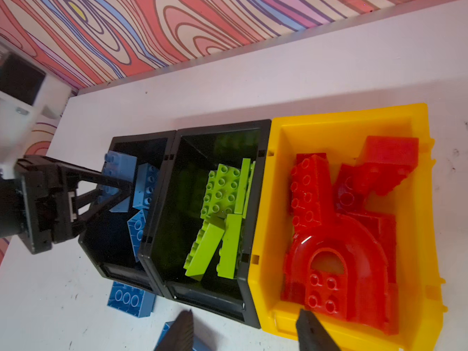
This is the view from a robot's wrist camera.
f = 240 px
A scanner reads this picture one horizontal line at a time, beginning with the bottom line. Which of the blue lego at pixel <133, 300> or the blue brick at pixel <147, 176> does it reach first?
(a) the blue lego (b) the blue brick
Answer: a
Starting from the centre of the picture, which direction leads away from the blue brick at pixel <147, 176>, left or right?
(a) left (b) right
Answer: b
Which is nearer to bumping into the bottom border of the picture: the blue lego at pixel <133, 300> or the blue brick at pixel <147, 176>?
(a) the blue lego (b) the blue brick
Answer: a
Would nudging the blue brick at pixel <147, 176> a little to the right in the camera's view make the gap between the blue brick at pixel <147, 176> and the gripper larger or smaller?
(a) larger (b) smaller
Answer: b
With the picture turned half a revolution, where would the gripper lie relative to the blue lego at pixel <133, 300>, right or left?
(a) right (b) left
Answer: b
